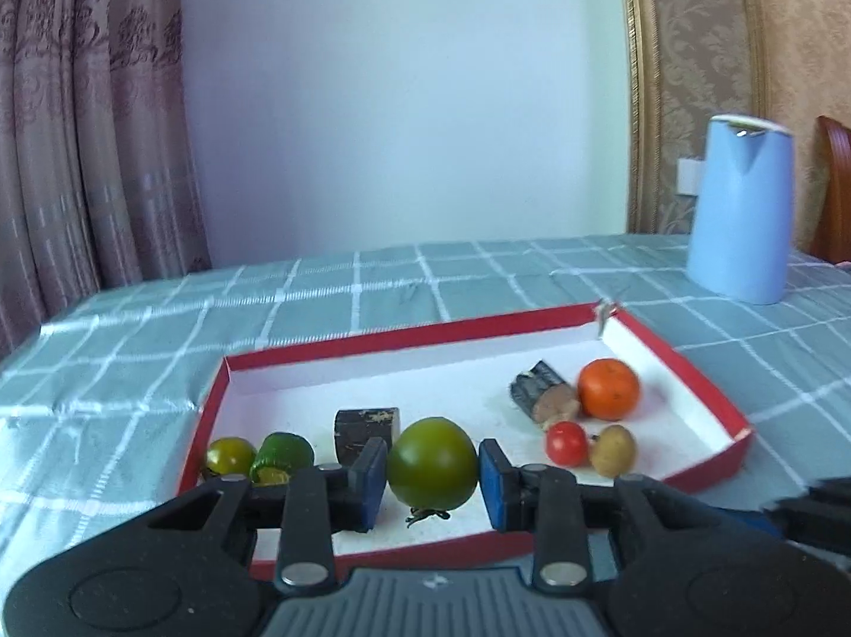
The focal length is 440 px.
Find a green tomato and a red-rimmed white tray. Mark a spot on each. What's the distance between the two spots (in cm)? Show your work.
Green tomato: pixel (432, 461), depth ~ 13.9 cm
Red-rimmed white tray: pixel (455, 370), depth ~ 33.9 cm
Gap across the image ~ 2.3 cm
Depth gap = 33.9 - 13.9 = 20.0 cm
Total distance = sqrt(gap across the image**2 + depth gap**2) = sqrt(2.3**2 + 20.0**2) = 20.1 cm
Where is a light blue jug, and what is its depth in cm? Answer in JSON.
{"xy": [741, 234], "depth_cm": 43.9}
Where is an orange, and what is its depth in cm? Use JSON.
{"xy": [610, 389], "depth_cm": 26.6}
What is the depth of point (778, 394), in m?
0.284
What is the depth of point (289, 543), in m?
0.067
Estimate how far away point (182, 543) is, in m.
0.062
